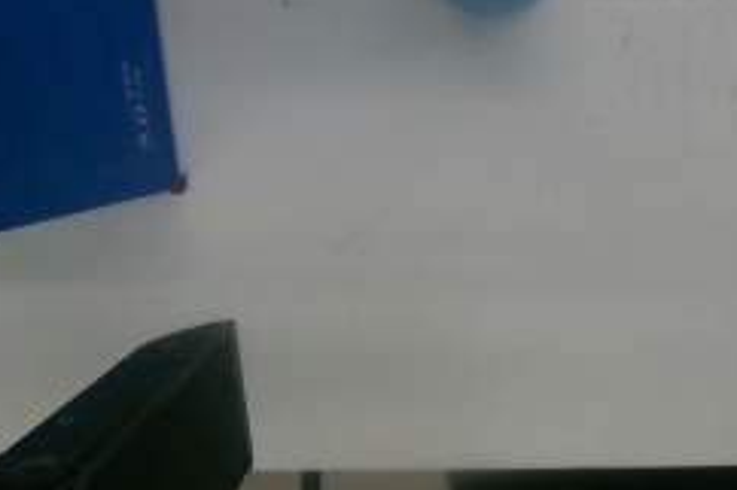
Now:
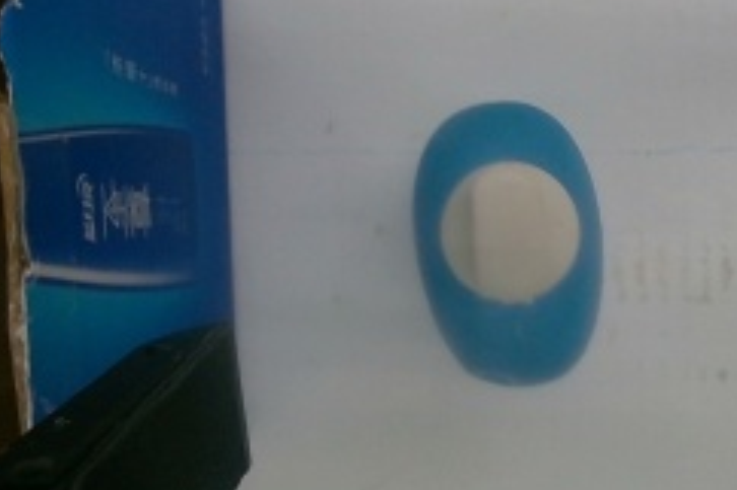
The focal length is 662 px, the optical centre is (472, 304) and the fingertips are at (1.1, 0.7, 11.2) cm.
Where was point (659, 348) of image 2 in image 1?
[685, 62]
